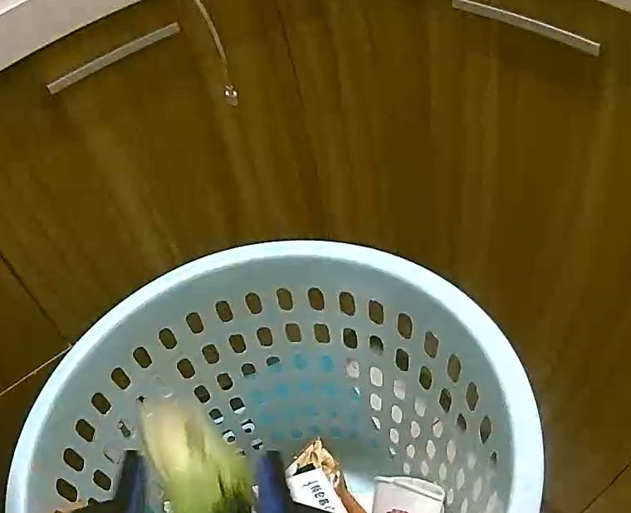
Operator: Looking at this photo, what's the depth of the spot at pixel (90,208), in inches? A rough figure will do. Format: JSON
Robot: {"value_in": 20}
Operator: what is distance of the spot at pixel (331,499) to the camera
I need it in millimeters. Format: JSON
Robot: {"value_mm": 351}
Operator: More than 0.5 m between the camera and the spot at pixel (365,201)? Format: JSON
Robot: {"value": true}
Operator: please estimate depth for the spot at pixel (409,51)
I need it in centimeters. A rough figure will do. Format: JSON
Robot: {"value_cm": 50}
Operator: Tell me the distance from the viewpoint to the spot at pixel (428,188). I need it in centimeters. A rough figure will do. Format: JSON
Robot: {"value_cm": 61}
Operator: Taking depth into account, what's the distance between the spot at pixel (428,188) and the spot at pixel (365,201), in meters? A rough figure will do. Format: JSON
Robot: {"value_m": 0.15}
